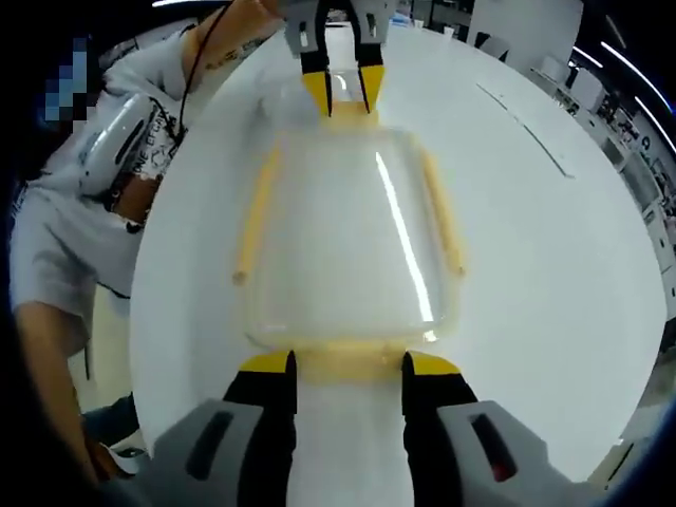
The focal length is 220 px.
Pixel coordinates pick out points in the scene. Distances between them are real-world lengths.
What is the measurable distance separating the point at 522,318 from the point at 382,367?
11.2cm

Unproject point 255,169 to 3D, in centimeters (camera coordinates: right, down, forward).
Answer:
(-9.2, -8.5, 18.9)

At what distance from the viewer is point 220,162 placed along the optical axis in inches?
7.83

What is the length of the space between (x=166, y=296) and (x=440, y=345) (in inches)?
8.36

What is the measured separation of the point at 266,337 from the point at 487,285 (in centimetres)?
15.5

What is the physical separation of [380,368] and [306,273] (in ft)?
0.251

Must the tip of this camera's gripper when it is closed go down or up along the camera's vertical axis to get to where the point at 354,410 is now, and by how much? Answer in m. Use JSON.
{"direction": "down", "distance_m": 0.035}

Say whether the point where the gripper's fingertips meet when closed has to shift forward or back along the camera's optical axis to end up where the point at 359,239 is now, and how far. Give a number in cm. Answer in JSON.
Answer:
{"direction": "forward", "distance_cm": 2.7}

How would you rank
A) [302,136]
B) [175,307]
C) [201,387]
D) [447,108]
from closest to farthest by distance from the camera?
[201,387] → [175,307] → [302,136] → [447,108]

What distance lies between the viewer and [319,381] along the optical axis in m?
0.116

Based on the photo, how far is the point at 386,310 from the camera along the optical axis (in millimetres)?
134

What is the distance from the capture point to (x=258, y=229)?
0.524ft

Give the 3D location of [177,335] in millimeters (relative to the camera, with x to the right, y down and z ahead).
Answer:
(-132, 60, 125)

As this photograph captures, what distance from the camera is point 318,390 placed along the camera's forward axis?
4.49 inches

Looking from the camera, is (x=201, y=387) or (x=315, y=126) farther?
(x=315, y=126)

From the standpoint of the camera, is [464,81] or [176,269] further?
[464,81]

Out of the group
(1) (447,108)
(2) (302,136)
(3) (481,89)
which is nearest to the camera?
(2) (302,136)

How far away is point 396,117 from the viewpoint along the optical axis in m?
0.223

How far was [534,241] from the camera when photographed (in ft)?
0.503

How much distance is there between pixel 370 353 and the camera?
0.409 ft

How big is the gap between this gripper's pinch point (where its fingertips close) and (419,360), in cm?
4.1

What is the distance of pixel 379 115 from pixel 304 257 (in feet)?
0.637

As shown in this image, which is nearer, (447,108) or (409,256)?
(409,256)

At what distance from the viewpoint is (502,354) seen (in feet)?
0.386

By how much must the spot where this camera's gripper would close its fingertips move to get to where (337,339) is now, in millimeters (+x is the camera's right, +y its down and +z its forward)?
(-19, -6, 1)

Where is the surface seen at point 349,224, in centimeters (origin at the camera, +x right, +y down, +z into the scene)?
(-0.1, -2.4, 16.0)

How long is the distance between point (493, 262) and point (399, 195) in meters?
0.091
